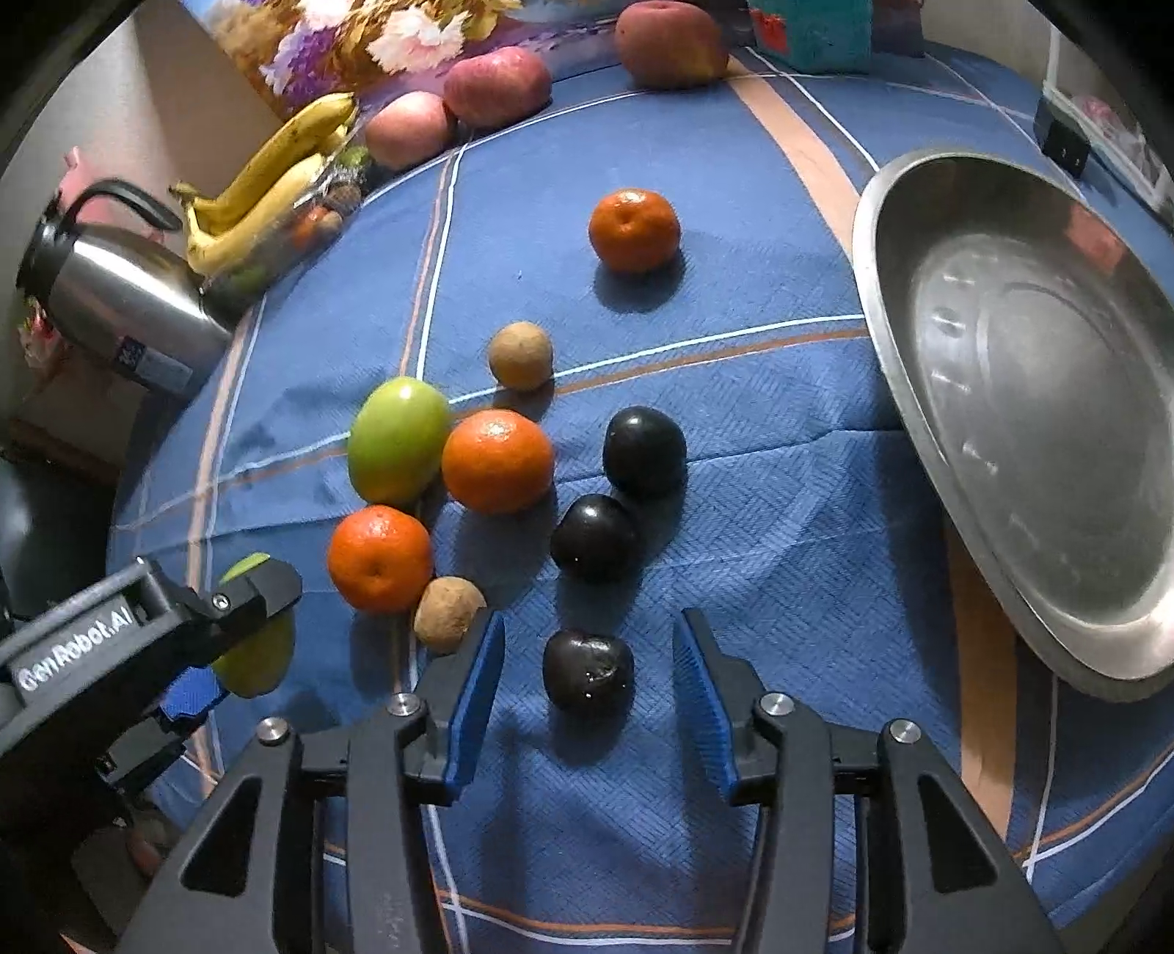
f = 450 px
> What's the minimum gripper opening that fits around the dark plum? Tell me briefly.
Measured across, the dark plum comes to 1.1 inches.
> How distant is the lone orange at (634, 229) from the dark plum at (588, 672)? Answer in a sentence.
Measured in 3D, the distance from the dark plum to the lone orange is 6.0 inches.
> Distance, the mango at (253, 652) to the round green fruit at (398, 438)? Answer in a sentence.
The mango and the round green fruit sit about 3.7 inches from each other.
